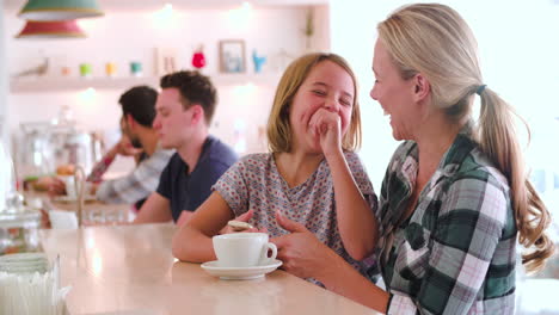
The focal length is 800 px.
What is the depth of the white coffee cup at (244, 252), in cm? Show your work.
Edges: (214, 252), (276, 247)
Actual size ≈ 11.2 cm
Apparent size = √((276 - 214)² + (252 - 247)²) = 62 px
Depth = focal length · actual size / apparent size = 800 · 11.2 / 62 = 144.5 cm
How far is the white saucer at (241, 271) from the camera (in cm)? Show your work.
Edges: (200, 267), (281, 265)
Actual size ≈ 14.5 cm
Apparent size = √((281 - 200)² + (267 - 265)²) = 81 px
Depth = focal length · actual size / apparent size = 800 · 14.5 / 81 = 143.2 cm
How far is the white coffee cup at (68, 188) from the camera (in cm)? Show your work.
Edges: (69, 175), (70, 198)
Actual size ≈ 12.9 cm
Apparent size = √((70 - 69)² + (198 - 175)²) = 23 px
Depth = focal length · actual size / apparent size = 800 · 12.9 / 23 = 448.7 cm
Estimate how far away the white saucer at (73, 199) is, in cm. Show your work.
Edges: (52, 199), (96, 199)
Actual size ≈ 25.1 cm
Apparent size = 96 - 52 = 44 px
Depth = focal length · actual size / apparent size = 800 · 25.1 / 44 = 456.4 cm
